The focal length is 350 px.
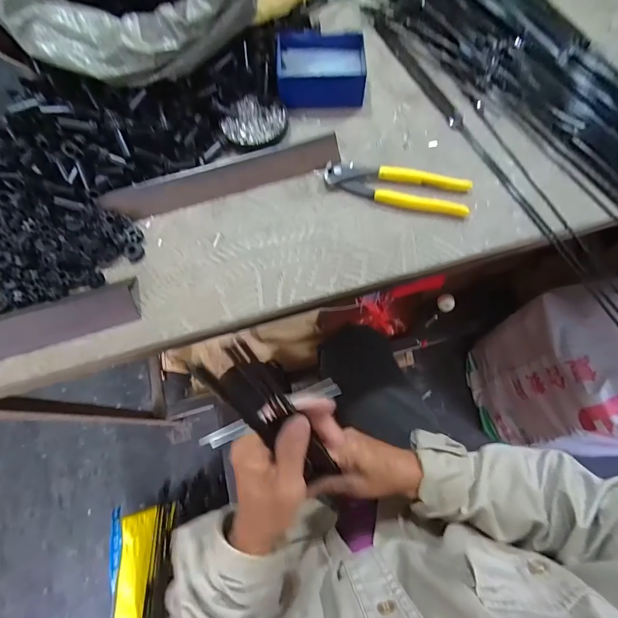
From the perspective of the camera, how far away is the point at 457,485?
34.2 cm

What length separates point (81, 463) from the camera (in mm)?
1086

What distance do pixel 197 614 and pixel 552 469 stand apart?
0.325 meters

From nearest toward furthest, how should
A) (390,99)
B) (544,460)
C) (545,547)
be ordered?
1. (545,547)
2. (544,460)
3. (390,99)

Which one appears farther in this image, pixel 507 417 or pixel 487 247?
pixel 507 417

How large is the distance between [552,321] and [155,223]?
2.773ft

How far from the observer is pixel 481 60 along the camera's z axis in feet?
1.556

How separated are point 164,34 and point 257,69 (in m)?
0.118

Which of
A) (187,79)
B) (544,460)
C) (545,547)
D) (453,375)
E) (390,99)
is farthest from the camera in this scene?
(453,375)

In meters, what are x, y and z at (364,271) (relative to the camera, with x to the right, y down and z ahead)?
(0.059, -0.040, 0.375)

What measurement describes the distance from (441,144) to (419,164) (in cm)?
4.0

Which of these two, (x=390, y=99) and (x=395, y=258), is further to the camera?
(x=390, y=99)

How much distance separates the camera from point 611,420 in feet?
2.229

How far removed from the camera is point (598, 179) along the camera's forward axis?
41.1cm

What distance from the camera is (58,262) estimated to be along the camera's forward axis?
0.363 meters

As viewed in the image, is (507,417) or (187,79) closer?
(187,79)

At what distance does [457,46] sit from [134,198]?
1.577 ft

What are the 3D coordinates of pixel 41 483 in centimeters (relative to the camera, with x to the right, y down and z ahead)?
(-82.4, 53.7, 108.5)

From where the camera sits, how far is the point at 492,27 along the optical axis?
48.2 centimetres

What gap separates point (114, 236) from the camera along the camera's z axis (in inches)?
14.84

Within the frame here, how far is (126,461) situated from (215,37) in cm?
114.6

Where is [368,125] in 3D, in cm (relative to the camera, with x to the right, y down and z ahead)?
(7.7, -23.7, 45.4)

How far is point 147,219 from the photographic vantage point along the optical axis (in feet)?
1.320
